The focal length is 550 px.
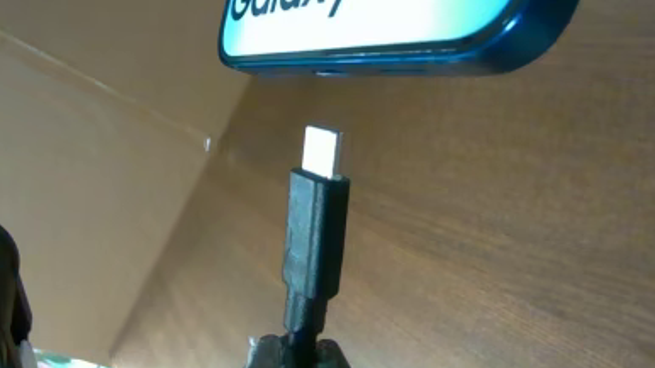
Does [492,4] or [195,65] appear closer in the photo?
[492,4]

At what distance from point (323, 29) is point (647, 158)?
0.32 metres

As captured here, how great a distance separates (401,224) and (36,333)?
0.66 meters

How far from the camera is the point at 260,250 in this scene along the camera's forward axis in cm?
64.6

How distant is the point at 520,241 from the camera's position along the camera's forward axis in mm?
380

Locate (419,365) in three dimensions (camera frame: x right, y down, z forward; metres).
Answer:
(0.066, 0.130, 0.402)

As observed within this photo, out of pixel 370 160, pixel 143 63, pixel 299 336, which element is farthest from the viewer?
pixel 143 63

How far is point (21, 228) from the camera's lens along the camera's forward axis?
31.34 inches

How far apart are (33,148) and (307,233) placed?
81.2 centimetres

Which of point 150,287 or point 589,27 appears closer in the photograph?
point 589,27

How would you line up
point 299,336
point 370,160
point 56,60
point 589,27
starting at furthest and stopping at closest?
point 56,60
point 370,160
point 589,27
point 299,336

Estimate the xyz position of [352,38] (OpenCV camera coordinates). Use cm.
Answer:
(0.3, -2.0, 7.6)

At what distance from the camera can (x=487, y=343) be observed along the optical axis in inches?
14.48

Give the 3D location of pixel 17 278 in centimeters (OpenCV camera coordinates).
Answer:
(-15.6, 4.8, 27.3)

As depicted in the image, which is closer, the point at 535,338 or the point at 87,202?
the point at 535,338

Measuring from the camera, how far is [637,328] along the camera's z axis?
0.30 metres

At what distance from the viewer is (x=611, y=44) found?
388 millimetres

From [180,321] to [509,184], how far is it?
498 mm

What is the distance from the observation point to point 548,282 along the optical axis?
0.35 metres

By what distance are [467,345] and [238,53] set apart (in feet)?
1.07

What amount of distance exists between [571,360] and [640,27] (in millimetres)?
226

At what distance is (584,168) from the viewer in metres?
0.36

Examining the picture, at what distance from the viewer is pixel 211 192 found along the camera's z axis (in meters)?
0.83
